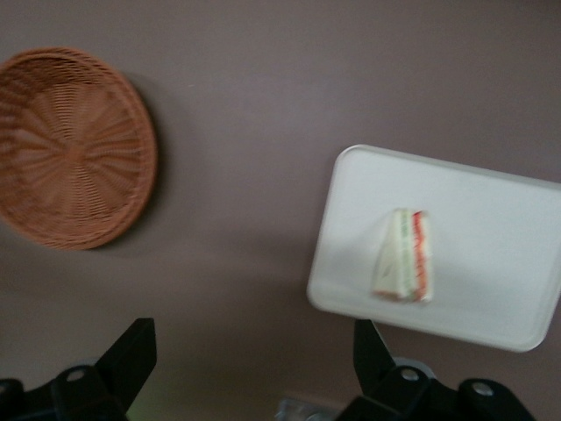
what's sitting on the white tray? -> A wedge-shaped item that looks like a wrapped sandwich is on the white tray.
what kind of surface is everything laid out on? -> It's a plain, smooth grey-brown surface.
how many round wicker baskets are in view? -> There is one round wicker basket.
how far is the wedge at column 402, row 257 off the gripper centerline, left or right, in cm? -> 19 cm right.
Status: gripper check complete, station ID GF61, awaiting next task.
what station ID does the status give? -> The station ID is GF61.
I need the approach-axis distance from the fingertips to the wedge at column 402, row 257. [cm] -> 33 cm.
